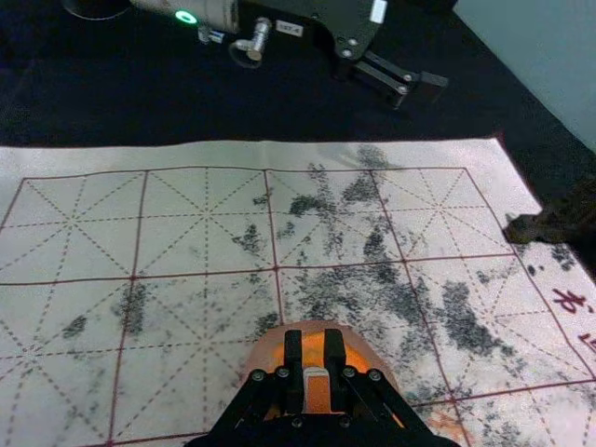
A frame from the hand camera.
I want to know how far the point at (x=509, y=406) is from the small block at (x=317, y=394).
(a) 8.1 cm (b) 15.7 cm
b
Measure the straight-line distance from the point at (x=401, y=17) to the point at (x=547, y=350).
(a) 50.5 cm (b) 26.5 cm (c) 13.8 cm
a
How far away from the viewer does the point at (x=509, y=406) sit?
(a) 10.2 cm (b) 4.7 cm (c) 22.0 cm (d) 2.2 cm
c
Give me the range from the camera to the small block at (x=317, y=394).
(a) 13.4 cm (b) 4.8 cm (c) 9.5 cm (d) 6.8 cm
a
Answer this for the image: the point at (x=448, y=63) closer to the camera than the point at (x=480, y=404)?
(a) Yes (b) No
b
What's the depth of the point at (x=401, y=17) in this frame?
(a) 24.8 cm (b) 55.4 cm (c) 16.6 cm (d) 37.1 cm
b
